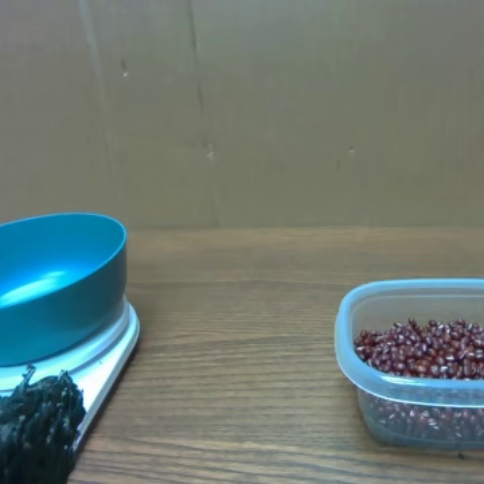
[request] Is the bowl at 39,297 left or right of the gripper, and by how much, in centimeters?
[reply] Just about 17.6 cm to the left.
[request] Guess how far the bowl at 39,297 is from the lens. I need it in centimeters.
[reply] It's 29.4 cm away.
